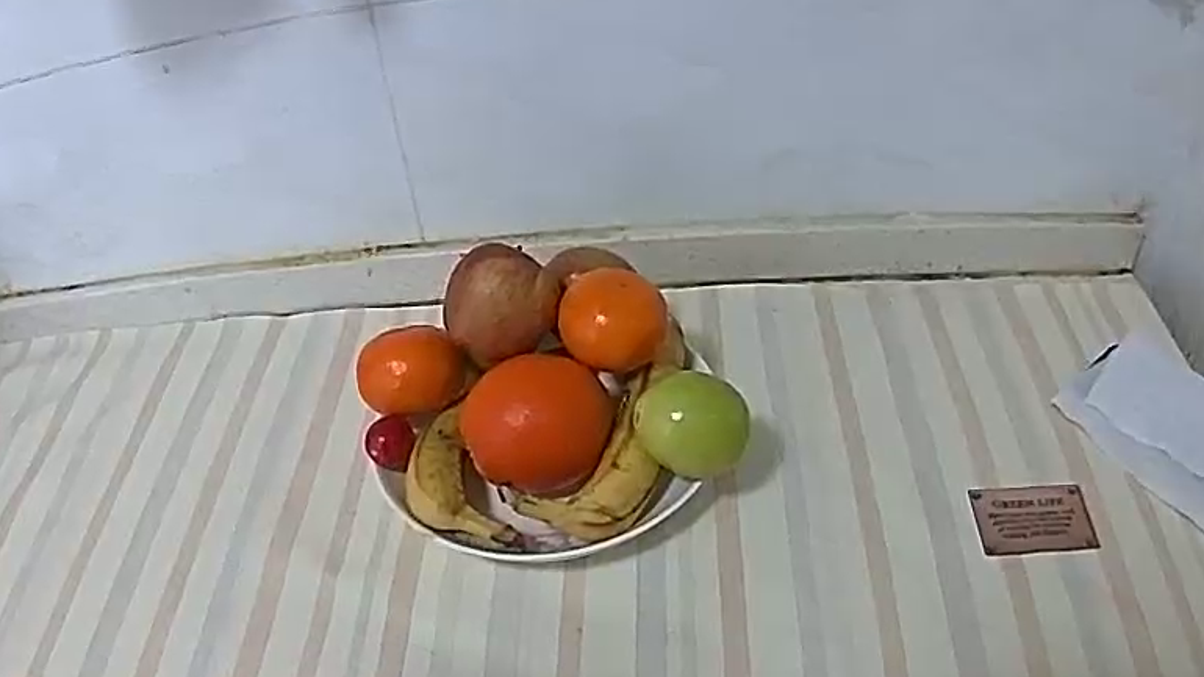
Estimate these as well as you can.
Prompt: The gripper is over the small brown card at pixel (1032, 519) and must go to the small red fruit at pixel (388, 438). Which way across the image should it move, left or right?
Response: left

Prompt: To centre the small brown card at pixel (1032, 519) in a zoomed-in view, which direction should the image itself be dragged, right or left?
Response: left

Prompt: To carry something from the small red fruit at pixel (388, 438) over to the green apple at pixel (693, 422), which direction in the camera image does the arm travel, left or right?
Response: right

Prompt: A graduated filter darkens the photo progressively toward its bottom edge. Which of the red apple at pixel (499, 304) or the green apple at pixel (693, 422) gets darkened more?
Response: the green apple

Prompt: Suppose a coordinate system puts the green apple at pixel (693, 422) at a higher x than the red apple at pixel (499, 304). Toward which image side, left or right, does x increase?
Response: right

